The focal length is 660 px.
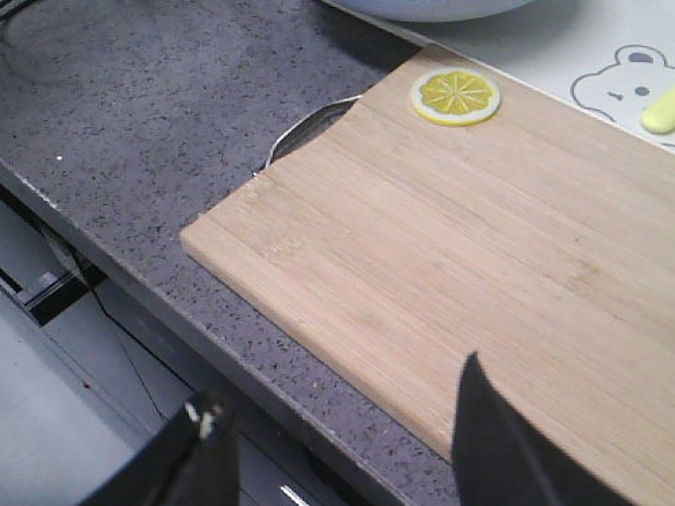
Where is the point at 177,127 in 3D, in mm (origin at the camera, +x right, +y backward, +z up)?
(-109, -454, 86)

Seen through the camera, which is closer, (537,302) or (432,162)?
(537,302)

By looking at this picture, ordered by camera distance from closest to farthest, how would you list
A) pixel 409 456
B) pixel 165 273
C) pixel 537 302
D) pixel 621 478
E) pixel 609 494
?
1. pixel 609 494
2. pixel 621 478
3. pixel 409 456
4. pixel 537 302
5. pixel 165 273

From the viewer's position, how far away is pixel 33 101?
1.554 ft

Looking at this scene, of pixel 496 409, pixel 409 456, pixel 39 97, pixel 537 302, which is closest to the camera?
pixel 496 409

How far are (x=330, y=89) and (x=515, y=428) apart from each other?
409 mm

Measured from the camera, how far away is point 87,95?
1.563 feet

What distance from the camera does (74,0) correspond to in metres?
0.555

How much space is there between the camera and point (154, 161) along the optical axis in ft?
1.423

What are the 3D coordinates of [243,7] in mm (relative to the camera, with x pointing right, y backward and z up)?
(-77, -544, 201)

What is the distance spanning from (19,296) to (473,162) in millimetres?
473

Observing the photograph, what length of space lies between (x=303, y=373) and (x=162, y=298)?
93 mm

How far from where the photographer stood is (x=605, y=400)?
0.306 metres

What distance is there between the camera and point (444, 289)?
0.346 m

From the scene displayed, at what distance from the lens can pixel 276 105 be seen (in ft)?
1.531

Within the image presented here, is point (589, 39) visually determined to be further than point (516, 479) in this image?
Yes

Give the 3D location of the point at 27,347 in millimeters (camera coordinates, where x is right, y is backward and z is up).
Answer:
(-611, -1312, -186)

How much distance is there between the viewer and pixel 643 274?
0.350 metres

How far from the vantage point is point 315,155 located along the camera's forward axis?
41.1 cm

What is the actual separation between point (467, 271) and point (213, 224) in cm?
14.3

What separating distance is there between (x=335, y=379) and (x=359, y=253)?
71mm

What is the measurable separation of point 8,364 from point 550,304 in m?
1.221

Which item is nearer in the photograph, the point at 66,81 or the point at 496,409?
the point at 496,409
